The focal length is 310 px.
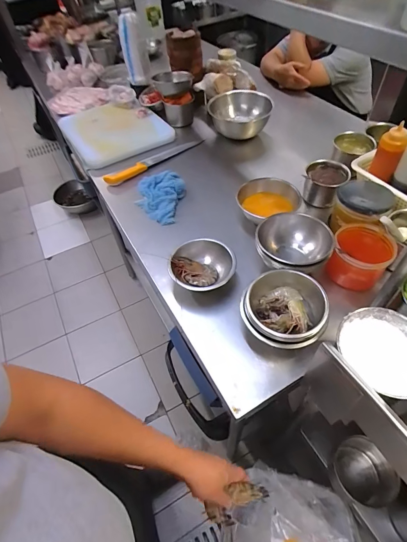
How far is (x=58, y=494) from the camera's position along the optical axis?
0.984 feet

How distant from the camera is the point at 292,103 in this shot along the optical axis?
4.470 ft

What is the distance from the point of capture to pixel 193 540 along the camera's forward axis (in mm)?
1077

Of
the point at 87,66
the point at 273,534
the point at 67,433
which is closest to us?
the point at 67,433

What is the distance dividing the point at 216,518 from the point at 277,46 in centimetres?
180.4

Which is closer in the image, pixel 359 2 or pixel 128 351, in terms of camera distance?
pixel 359 2

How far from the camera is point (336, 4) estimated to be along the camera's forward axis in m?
0.587

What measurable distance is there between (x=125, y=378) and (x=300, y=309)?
1.085m

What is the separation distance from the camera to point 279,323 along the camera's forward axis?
61.5 centimetres

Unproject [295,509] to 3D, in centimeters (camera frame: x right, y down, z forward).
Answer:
(22.5, 58.5, 75.7)

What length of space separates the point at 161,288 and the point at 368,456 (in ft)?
2.082

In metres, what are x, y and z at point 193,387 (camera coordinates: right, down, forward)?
(-0.035, 0.425, 1.124)

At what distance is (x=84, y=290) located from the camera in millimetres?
1743

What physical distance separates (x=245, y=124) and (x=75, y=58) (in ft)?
2.895

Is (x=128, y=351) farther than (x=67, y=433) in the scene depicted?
Yes

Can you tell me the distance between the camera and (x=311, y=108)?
134.9 centimetres

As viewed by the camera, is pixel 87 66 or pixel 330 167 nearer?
pixel 330 167

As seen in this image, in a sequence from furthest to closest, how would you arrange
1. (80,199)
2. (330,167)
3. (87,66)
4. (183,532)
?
1. (80,199)
2. (87,66)
3. (183,532)
4. (330,167)

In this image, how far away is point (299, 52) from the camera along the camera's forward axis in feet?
4.002

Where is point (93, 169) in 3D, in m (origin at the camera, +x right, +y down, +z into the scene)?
(-0.356, -0.329, 1.002)

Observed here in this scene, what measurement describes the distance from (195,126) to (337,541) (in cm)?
131.8

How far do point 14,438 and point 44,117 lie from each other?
2.462m

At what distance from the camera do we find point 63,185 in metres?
2.095
